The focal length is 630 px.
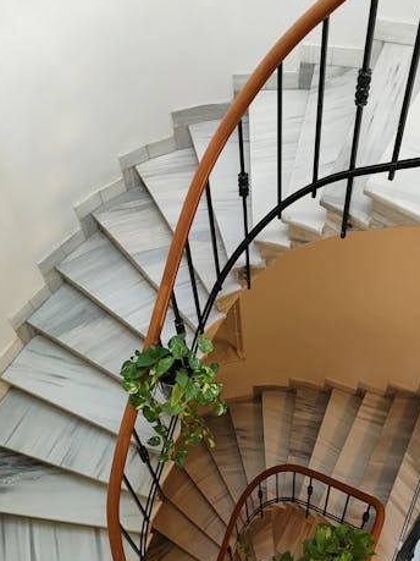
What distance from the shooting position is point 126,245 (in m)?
4.29

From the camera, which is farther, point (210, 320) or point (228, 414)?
point (228, 414)

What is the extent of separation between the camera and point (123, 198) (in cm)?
458

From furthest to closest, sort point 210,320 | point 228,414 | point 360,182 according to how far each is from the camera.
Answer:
point 228,414
point 210,320
point 360,182

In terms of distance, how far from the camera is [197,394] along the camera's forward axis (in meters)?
2.50

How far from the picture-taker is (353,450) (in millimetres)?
5582

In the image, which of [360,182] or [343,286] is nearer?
[360,182]

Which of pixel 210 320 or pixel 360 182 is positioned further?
pixel 210 320

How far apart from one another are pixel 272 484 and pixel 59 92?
389 centimetres

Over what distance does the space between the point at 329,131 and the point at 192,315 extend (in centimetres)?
134

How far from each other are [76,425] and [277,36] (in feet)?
9.46

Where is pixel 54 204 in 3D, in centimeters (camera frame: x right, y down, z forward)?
(-106, -52, 424)

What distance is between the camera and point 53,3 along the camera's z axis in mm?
3556

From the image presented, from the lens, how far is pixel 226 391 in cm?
630

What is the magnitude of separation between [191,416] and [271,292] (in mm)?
2799

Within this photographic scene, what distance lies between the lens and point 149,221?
4.37 meters

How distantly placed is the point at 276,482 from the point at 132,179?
9.51 feet

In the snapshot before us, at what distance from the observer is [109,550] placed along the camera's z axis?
3.81 meters

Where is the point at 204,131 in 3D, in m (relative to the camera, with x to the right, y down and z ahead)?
(-0.04, -1.08, 4.52)

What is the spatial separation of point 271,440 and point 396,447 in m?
1.13

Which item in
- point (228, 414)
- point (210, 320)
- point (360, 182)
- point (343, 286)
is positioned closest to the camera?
point (360, 182)

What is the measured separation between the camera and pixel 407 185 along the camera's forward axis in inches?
110

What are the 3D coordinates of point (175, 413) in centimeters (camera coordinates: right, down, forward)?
(-14, 53, 258)
